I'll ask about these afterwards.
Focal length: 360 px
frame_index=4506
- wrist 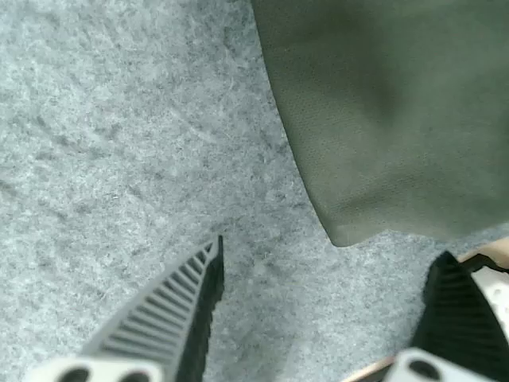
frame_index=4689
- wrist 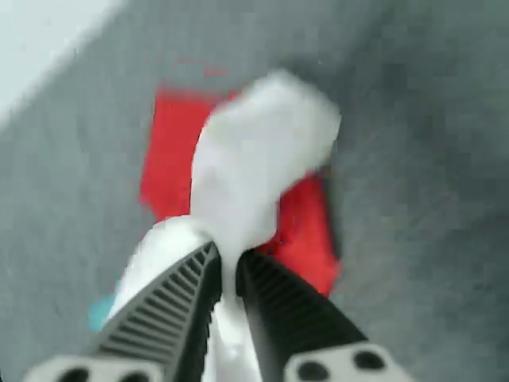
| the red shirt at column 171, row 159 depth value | 13.3 inches. |
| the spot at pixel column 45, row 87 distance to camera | 15.6 inches. |
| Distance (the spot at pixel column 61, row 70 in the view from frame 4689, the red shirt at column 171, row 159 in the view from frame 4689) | 6.6 inches. |
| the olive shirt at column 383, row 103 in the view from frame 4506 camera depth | 6.4 inches. |
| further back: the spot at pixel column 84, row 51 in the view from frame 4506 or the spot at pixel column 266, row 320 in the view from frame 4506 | The spot at pixel column 266, row 320 in the view from frame 4506. |
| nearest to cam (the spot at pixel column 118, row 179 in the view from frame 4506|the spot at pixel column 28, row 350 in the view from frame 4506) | The spot at pixel column 118, row 179 in the view from frame 4506. |
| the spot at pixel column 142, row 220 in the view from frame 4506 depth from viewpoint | 7.9 inches. |
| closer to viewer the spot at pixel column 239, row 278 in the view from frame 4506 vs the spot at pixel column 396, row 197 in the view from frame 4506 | The spot at pixel column 396, row 197 in the view from frame 4506. |
